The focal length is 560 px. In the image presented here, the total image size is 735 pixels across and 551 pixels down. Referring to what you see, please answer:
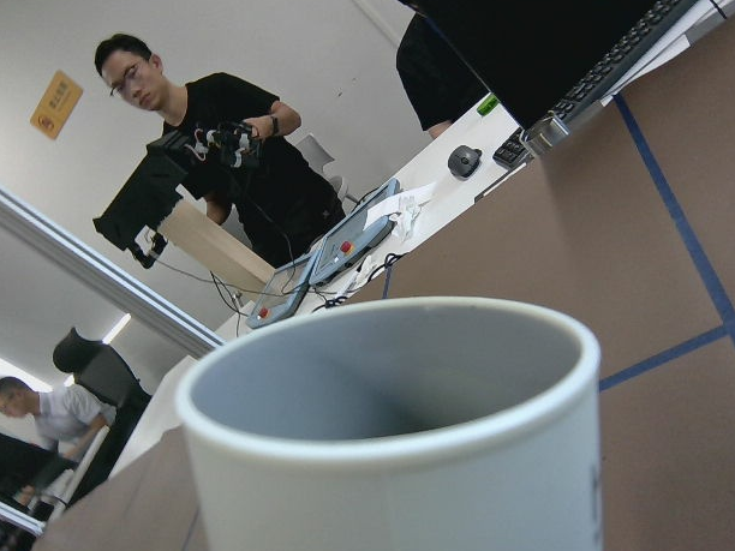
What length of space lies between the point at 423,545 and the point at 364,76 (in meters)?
2.730

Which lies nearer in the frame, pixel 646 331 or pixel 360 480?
pixel 360 480

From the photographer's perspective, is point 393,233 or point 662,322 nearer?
point 662,322

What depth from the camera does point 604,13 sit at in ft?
2.268

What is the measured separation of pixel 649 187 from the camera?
1.740 feet

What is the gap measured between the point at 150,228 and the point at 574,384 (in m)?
1.757

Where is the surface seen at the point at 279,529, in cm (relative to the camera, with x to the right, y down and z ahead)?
(-1.4, 4.0, 8.6)

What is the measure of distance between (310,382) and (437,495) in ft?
0.219

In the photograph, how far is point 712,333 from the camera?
382mm

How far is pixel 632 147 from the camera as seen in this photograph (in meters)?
0.592

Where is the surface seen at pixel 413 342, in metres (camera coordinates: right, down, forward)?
(0.012, 0.018, 0.148)

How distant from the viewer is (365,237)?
1.319m

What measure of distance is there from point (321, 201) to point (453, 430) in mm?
1959

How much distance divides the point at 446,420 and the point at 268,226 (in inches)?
74.49

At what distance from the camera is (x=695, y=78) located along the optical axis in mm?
580

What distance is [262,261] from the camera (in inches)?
71.97

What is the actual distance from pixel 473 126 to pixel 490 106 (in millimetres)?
59

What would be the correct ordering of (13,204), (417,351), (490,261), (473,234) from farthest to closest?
(13,204) → (473,234) → (490,261) → (417,351)

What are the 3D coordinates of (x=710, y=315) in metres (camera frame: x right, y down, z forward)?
(0.241, 0.028, 0.392)

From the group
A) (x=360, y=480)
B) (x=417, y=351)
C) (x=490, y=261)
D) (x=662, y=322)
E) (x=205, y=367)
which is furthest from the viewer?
(x=490, y=261)

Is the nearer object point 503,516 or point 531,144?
point 503,516

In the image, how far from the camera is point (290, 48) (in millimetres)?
2583

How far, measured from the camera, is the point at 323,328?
14.2 cm
